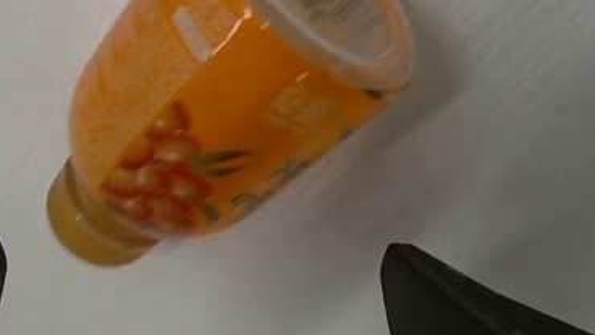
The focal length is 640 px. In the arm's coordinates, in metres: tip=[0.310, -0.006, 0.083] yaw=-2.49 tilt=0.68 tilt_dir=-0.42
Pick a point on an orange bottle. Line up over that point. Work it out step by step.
Orange bottle: at (259, 44)
Going straight down, the gripper lands at: (279, 179)
Offset right in the image ≈ 0.017 m (as if seen from straight overhead; perspective puts the point's pixel left of the landing spot)
Offset up in the image ≈ 0.051 m
Image right, in the arm's axes = (cos(yaw), sin(yaw)) = (cos(-2.49), sin(-2.49)) = (-0.795, -0.606)
Image up, in the arm's axes = (-sin(yaw), cos(yaw)) = (0.606, -0.795)
Move = offset right × image right + offset up × image up = 0.017 × (-0.795, -0.606) + 0.051 × (0.606, -0.795) = (0.017, -0.051) m
Target = tip + move = (0.310, -0.006) + (0.017, -0.051) = (0.327, -0.057) m
Distance to move = √(0.017² + (-0.051)²) = 0.054 m
Lined up before moving (within 0.02 m)? 0.054 ≥ 0.02, so no
